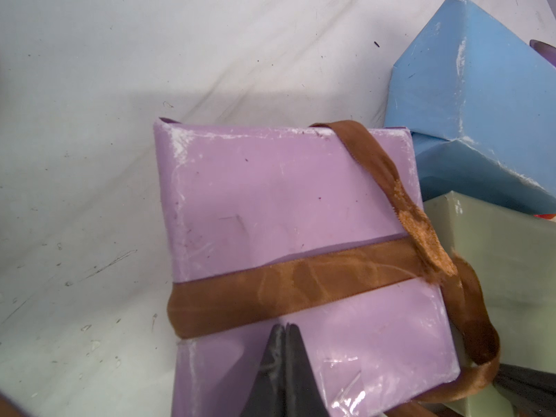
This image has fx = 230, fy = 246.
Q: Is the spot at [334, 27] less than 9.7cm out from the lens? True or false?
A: false
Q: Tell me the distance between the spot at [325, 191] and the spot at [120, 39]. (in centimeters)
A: about 19.1cm
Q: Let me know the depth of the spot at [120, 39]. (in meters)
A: about 0.179m
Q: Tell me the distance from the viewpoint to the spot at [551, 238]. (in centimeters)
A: about 18.0cm
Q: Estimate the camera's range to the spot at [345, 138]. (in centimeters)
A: about 11.8cm
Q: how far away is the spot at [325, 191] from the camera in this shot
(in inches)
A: about 4.4in
